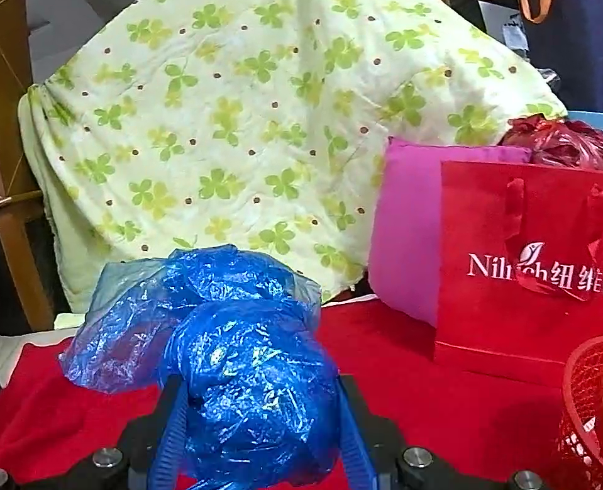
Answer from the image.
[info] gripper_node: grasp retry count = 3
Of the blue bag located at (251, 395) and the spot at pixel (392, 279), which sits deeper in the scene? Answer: The spot at pixel (392, 279) is deeper.
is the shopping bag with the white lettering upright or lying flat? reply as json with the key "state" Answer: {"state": "upright"}
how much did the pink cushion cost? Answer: can't tell from the photo
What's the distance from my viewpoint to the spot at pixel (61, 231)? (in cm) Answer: I'd say 99.6 cm.
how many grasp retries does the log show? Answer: the log shows 3 grasp retries.
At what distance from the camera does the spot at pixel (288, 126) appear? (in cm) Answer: Its depth is about 110.9 cm.
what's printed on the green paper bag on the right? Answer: the paper bag on the right is actually red, and it has "nilrich" style lettering with chinese characters in white.
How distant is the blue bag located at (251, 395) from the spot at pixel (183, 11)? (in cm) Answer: Roughly 124.5 cm in a straight line.
